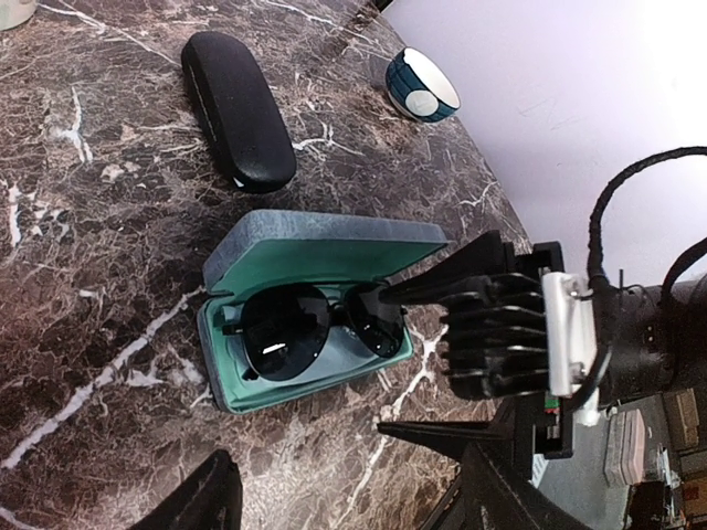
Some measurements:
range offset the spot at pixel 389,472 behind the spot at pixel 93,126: 4 centimeters
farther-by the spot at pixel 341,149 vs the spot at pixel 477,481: 29 centimeters
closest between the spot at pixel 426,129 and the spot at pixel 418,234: the spot at pixel 418,234
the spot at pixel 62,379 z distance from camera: 15 centimeters
